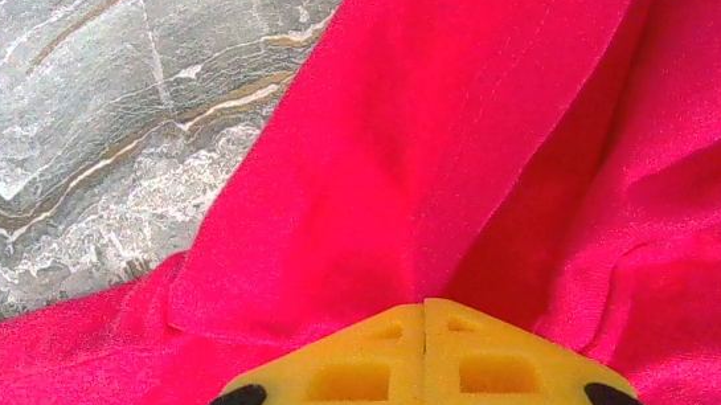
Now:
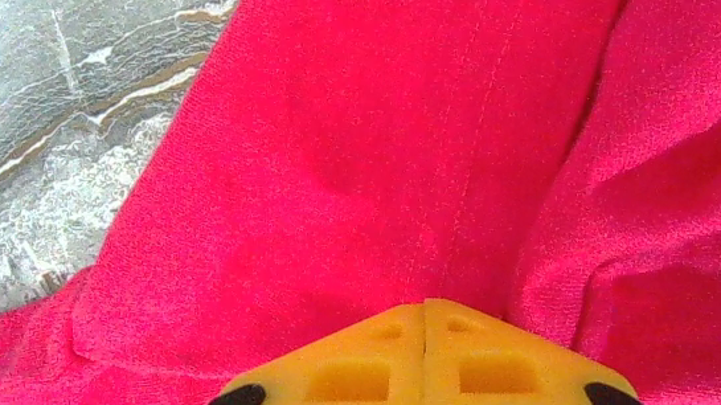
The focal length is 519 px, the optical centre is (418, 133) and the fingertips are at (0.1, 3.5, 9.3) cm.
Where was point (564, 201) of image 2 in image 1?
[599, 199]
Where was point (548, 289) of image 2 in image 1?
[583, 272]
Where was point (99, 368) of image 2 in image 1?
[187, 338]
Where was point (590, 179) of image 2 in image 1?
[620, 181]
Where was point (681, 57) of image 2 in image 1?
[694, 88]
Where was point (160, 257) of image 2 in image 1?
[247, 243]
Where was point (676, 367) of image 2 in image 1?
[686, 337]
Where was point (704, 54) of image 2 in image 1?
[712, 86]
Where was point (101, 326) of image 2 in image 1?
[193, 303]
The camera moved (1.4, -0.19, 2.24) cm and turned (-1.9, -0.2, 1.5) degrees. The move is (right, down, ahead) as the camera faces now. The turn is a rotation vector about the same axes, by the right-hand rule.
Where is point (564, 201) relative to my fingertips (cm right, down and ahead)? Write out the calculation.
In image 1: (599, 199)
Lens distortion: small
Without the rotation = (599, 199) rotated by (1.9, 0.2, -1.5) degrees = (602, 177)
Shift in x = 602 - 564 = 38 px
Pixels from centre = 602 - 418 = 184 px
Depth = (focal length · move right - pixels from centre · move ahead) / shift = (519 · 1.4 - 184 · 2.24) / 38 = (726.6 - 412.16) / 38 = 314.44 / 38 = 8.3 cm
Right of the camera = (x - centre x) · depth / focal length = (564 - 418) · 8.3 / 519 = 2.3 cm
Down from the camera = (y - centre y) · depth / focal length = (201 - 133) · 8.3 / 519 = 1.1 cm
Offset = (right, down, depth) - fingertips = (2.3, 1.1, 8.3) - (0.1, 3.5, 9.3) = (2.2, -2.4, -1.0) cm
Between the fingers? no
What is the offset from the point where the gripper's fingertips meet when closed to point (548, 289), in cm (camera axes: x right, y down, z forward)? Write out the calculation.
In image 1: (583, 272)
Lens distortion: small
Without the rotation = (583, 272) rotated by (1.9, 0.2, -1.5) degrees = (587, 250)
Shift in x = 587 - 548 = 39 px
Pixels from centre = 587 - 418 = 169 px
Depth = (focal length · move right - pixels from centre · move ahead) / shift = (519 · 1.4 - 169 · 2.24) / 39 = (726.6 - 378.56) / 39 = 348.04 / 39 = 8.9 cm
Right of the camera = (x - centre x) · depth / focal length = (548 - 418) · 8.9 / 519 = 2.2 cm
Down from the camera = (y - centre y) · depth / focal length = (289 - 133) · 8.9 / 519 = 2.7 cm
Offset = (right, down, depth) - fingertips = (2.2, 2.7, 8.9) - (0.1, 3.5, 9.3) = (2.1, -0.8, -0.4) cm
Between the fingers? maybe
